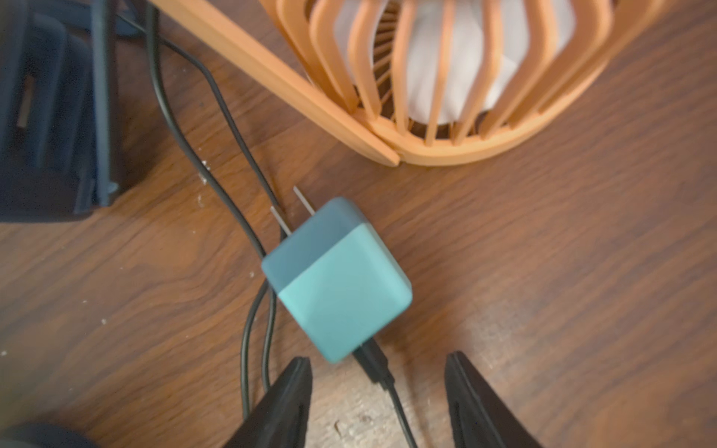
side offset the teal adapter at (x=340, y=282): 0.011 m left
